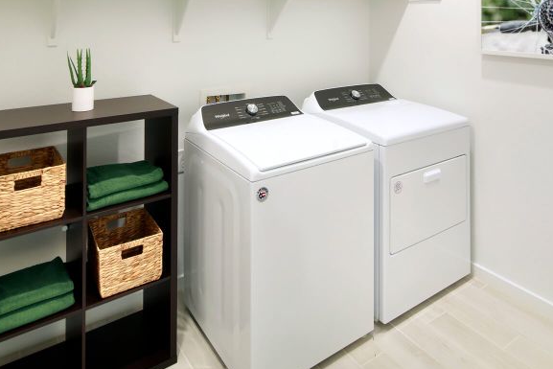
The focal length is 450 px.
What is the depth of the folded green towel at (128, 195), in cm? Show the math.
Edges: (87, 207), (168, 184)
True size ≈ 31.5 cm
Size in pixels = √((168 − 87)² + (207 − 184)²) = 84 px
Depth = focal length × true size / size in pixels = 450 × 31.5 / 84 = 168.8 cm
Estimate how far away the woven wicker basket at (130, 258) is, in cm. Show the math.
Edges: (125, 210), (125, 291)
True size ≈ 31.2 cm
Size in pixels = 291 − 210 = 81 px
Depth = focal length × true size / size in pixels = 450 × 31.2 / 81 = 173.3 cm
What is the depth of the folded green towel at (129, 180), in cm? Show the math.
Edges: (87, 184), (162, 171)
True size ≈ 29.1 cm
Size in pixels = √((162 − 87)² + (184 − 171)²) = 76 px
Depth = focal length × true size / size in pixels = 450 × 29.1 / 76 = 172.3 cm
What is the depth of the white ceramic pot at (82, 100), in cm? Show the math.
Edges: (82, 87), (82, 112)
True size ≈ 8.9 cm
Size in pixels = 112 − 87 = 25 px
Depth = focal length × true size / size in pixels = 450 × 8.9 / 25 = 160.2 cm
